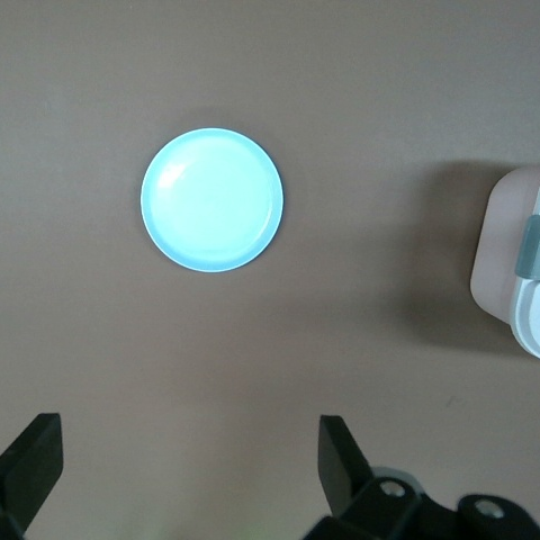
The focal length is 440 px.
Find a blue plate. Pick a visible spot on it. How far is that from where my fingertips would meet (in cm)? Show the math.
Where the fingertips would meet: at (189, 439), depth: about 16.4 cm
Blue plate: at (212, 197), depth: about 57.7 cm
Forward = object depth - fingertip depth = 57.7 - 16.4 = 41.3 cm
Right of the fingertips: about 0.3 cm
Down from the fingertips: about -16.4 cm
Straight-line distance = sqrt(forward^2 + right^2 + down^2) = sqrt(41.3^2 + 0.3^2 + (-16.4)^2) = 44.4 cm
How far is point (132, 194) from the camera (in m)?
0.585
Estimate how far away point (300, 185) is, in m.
0.578
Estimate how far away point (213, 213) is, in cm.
58.0
